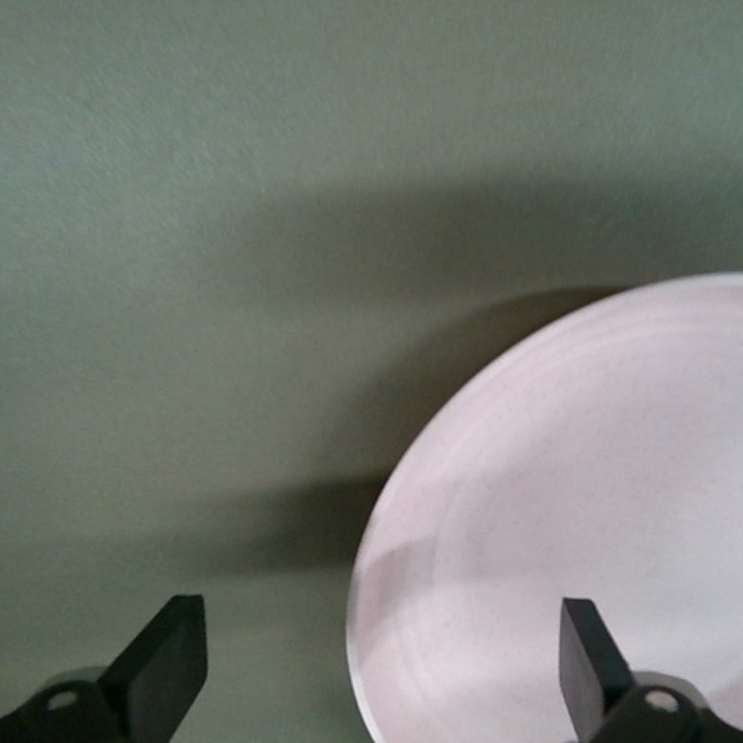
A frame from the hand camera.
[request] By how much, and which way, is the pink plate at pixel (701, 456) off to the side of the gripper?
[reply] Right: 10.0 centimeters.
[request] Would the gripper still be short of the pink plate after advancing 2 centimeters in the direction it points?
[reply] Yes.
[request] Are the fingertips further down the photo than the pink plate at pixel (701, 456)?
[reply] Yes.
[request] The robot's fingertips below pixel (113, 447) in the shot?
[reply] Yes.
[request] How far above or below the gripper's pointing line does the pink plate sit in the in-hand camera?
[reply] Up: 4.0 centimeters.
